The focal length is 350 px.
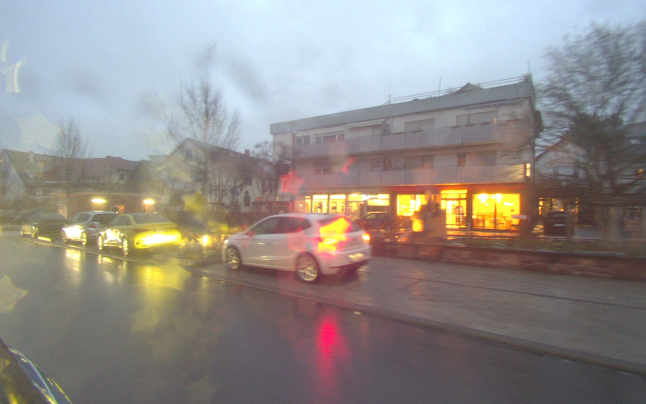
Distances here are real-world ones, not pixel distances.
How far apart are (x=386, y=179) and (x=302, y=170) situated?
9891mm

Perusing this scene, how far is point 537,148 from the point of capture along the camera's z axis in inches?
421

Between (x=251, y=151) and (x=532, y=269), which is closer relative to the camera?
(x=532, y=269)

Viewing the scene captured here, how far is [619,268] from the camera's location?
7139mm

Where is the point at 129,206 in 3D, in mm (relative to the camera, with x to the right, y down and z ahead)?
(-16151, 395, 29406)

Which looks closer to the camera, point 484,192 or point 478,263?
point 478,263

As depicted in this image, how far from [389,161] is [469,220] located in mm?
7683

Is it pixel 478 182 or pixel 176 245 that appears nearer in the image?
pixel 176 245

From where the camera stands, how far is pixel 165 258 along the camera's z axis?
10.6m

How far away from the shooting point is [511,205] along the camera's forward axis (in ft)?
96.5

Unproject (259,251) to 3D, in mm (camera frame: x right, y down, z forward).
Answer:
(-1468, 1125, 8206)

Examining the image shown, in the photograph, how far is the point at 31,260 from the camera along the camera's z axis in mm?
11315

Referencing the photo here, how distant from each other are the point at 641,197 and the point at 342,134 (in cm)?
2444

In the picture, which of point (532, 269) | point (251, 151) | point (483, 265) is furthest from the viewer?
point (251, 151)

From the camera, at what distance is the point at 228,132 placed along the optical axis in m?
11.3

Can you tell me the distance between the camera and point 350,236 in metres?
7.41

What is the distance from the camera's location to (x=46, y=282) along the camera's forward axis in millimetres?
7532

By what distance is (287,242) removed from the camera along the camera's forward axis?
7.65m

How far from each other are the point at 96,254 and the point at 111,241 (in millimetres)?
715

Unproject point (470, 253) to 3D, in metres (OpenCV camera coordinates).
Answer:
(3.79, 1.29, 9.07)

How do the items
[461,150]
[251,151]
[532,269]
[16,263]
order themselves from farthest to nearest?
[461,150]
[251,151]
[16,263]
[532,269]

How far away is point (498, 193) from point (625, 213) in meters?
16.2

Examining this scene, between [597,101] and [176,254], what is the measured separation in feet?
40.1
